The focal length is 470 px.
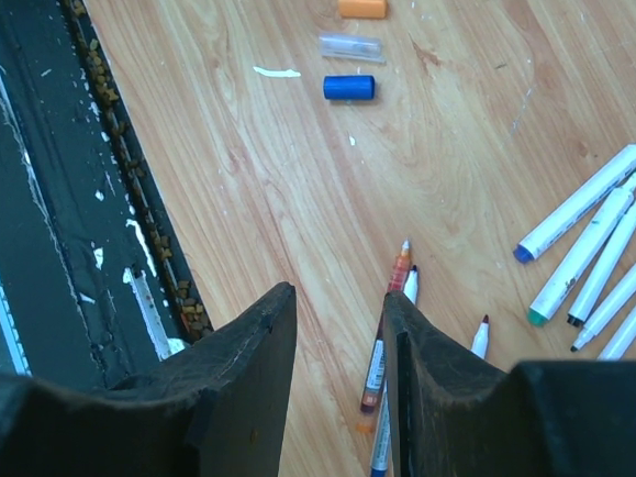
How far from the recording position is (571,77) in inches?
10.77

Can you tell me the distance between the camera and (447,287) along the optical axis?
0.28 meters

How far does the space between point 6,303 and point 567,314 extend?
0.39 meters

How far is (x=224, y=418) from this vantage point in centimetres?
7.2

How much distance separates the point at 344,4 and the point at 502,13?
0.10 metres

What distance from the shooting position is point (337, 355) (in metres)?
0.30

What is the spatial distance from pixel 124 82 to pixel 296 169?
0.478 feet

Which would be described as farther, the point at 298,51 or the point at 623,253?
the point at 298,51

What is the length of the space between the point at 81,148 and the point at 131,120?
44mm

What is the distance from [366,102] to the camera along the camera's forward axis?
1.000 ft

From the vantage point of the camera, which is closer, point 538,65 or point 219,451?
point 219,451

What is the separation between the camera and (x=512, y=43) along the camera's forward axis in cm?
28.3

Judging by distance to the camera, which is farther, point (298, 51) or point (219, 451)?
point (298, 51)

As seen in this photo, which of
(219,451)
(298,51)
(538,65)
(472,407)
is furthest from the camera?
(298,51)

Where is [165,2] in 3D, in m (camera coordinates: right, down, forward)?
(-0.108, -0.169, 0.346)

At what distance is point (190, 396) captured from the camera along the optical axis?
65mm

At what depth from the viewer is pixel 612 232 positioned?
0.26 m

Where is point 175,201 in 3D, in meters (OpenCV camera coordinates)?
(-0.098, -0.025, 0.335)

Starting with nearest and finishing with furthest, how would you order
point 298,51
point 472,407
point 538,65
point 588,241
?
point 472,407, point 588,241, point 538,65, point 298,51

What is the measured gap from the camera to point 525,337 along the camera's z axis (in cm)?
27.2

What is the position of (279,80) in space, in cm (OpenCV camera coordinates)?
(-2.5, -10.6, 32.1)

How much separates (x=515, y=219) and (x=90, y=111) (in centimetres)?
30.7
